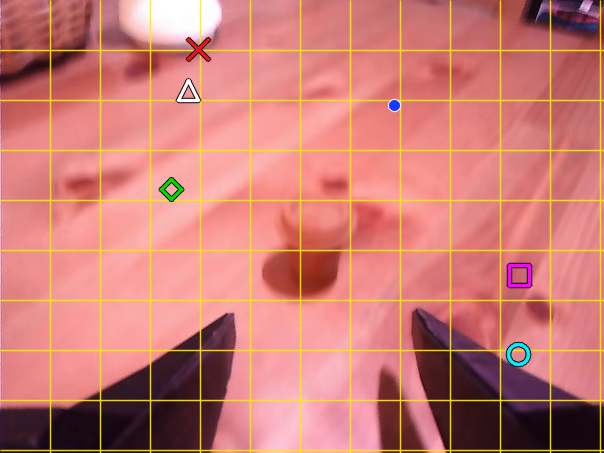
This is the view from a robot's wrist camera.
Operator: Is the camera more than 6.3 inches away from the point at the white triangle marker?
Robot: Yes
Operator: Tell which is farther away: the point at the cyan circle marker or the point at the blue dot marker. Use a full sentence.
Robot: Of the point at the cyan circle marker and the point at the blue dot marker, the one sitting further away is the point at the blue dot marker.
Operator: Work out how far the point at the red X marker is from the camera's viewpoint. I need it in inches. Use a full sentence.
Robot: Along the camera's viewing axis, the point at the red X marker is 13.9 inches out.
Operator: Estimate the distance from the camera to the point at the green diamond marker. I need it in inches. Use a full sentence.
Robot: The camera's distance to the point at the green diamond marker comes out to 8.7 inches.
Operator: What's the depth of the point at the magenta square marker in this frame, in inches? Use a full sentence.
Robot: The camera sees the point at the magenta square marker at a depth of 7.3 inches.
